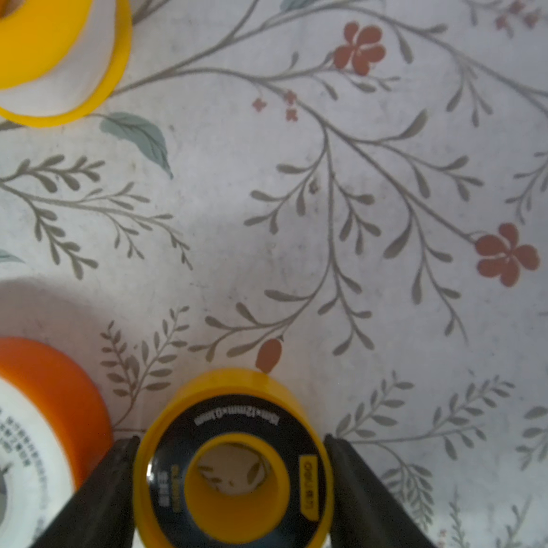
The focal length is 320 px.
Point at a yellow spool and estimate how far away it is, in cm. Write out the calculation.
Location: (201, 527)
Edge pixels: (134, 468), (331, 468)
Apparent size = 331 - 134 = 197 px
True size ≈ 5.1 cm
Distance = focal length × true size / apparent size = 320 × 5.1 / 197 = 8.3 cm
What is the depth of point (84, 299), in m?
0.106
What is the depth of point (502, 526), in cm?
10.5
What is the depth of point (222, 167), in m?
0.103
